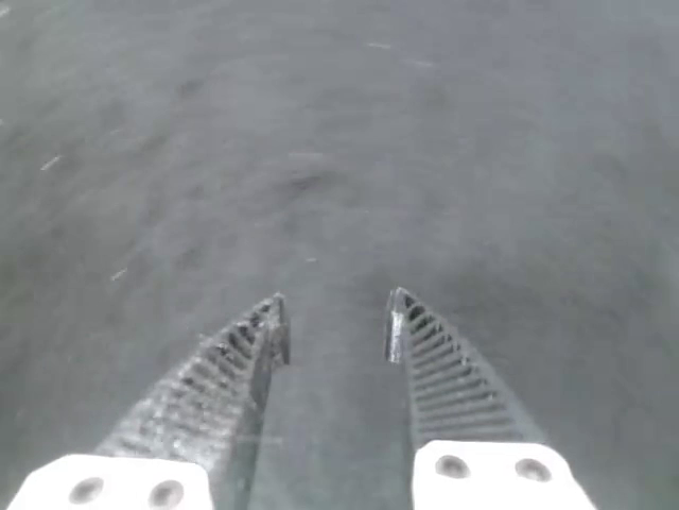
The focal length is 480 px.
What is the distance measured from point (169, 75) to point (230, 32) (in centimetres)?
2.7

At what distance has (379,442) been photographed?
0.149m

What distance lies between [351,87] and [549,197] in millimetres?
75

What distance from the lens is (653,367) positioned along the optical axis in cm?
14.8

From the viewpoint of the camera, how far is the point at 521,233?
156mm

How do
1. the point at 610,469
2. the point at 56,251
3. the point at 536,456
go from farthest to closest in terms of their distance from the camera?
the point at 56,251
the point at 610,469
the point at 536,456

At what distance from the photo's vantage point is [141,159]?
167 mm

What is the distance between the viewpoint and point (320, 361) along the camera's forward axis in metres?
0.154

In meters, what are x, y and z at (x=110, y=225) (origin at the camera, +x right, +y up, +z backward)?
(-0.076, 0.007, -0.165)

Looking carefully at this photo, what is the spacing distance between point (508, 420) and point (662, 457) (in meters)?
0.092

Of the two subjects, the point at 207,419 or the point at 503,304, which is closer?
the point at 207,419

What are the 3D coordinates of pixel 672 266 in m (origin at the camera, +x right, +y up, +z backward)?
(0.107, -0.006, -0.152)

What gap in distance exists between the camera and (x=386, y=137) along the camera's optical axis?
16.4 centimetres

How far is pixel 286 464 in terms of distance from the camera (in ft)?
0.491

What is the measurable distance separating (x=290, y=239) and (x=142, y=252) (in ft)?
0.164

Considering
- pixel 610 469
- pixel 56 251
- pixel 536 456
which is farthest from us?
pixel 56 251

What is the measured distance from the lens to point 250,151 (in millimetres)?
165

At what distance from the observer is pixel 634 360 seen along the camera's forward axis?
149mm

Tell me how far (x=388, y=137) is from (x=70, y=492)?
13.1cm

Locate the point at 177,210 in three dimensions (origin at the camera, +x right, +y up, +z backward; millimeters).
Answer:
(-53, 12, -164)

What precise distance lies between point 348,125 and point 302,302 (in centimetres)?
6.2

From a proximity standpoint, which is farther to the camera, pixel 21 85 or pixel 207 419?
pixel 21 85
